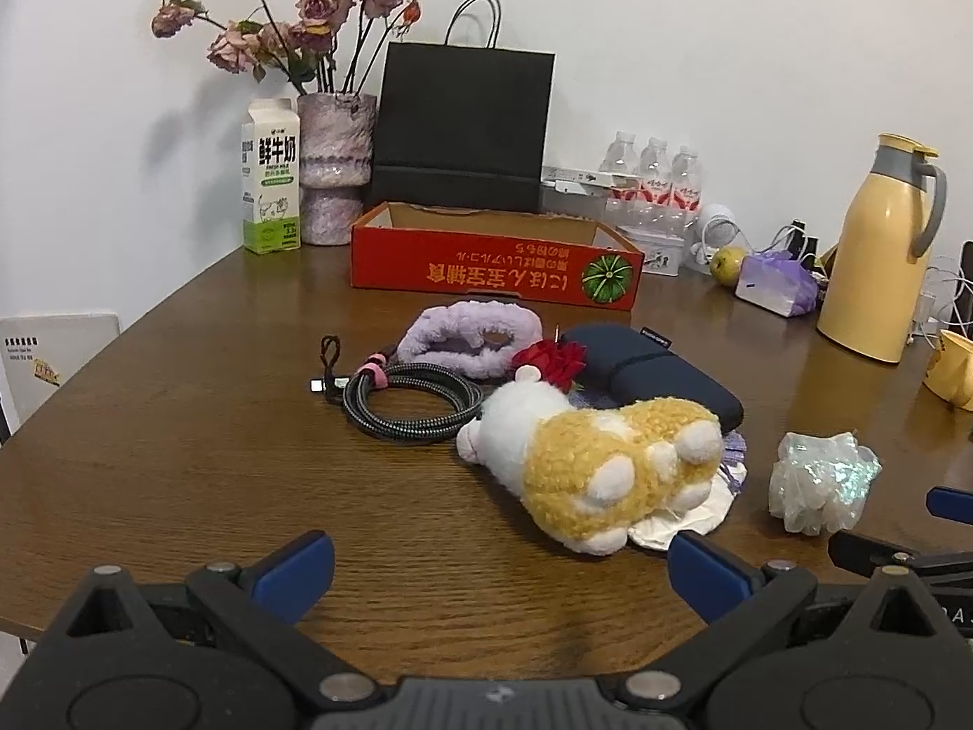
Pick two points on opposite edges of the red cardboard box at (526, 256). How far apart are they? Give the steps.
True size ≈ 31.9 cm
Opposite edges: (352, 241), (641, 267)
Apparent size = √((641 − 352)² + (267 − 241)²) = 290 px
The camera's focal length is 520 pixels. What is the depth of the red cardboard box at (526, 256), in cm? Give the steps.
Distance from the camera = focal length × true size ÷ apparent size = 520 × 31.9 ÷ 290 = 57.2 cm
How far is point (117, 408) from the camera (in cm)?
29.5
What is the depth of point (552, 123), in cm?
79.1
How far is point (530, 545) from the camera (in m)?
0.241
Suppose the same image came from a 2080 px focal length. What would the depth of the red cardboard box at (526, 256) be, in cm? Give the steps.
Distance from the camera = focal length × true size ÷ apparent size = 2080 × 31.9 ÷ 290 = 228.8 cm
